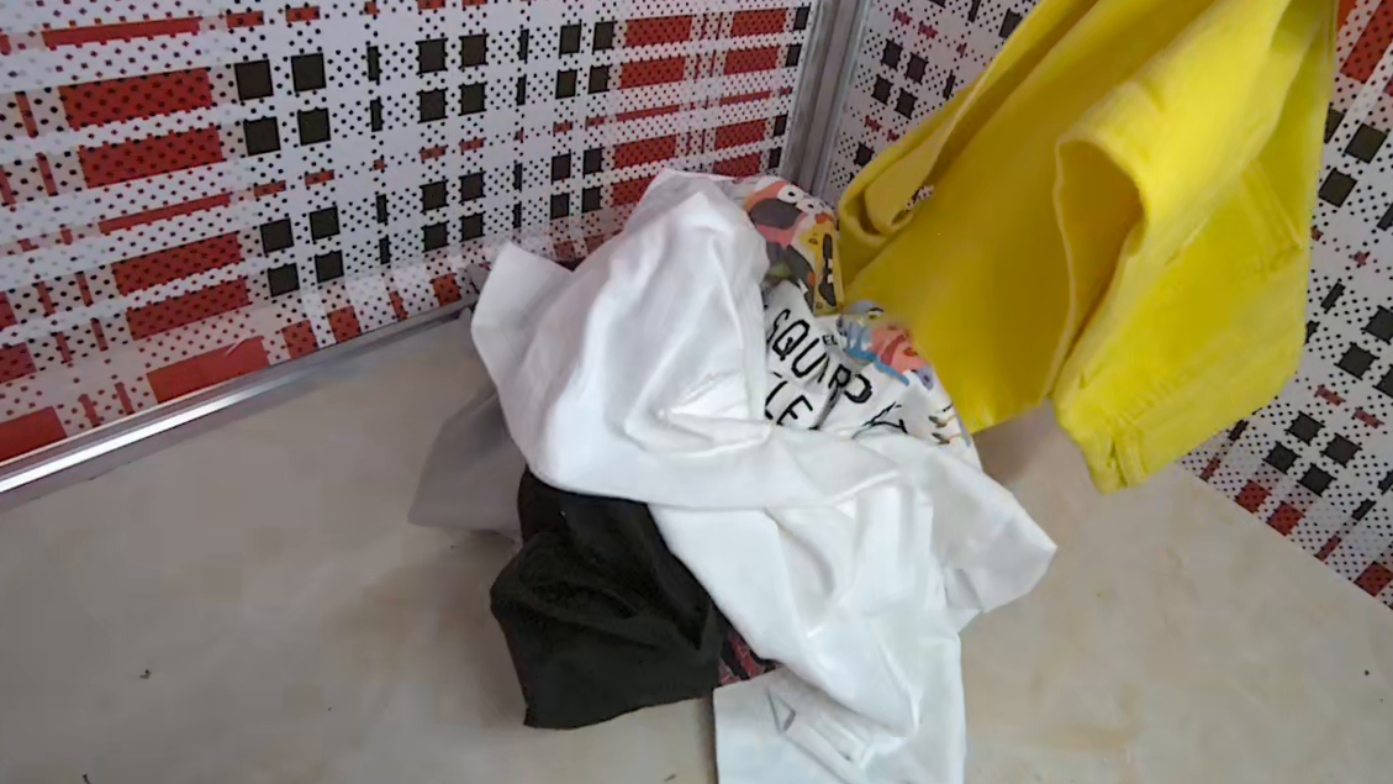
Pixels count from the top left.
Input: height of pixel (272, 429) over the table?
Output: 0 mm.
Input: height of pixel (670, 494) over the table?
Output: 135 mm.
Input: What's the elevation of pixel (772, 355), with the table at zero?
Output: 163 mm.
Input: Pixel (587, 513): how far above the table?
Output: 113 mm.
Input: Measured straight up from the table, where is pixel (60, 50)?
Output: 194 mm.
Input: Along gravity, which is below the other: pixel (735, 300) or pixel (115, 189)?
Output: Pixel (115, 189).
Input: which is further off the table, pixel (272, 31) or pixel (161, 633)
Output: Pixel (272, 31).
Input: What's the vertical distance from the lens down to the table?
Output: 416 mm.
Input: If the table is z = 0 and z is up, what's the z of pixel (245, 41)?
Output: 190 mm.
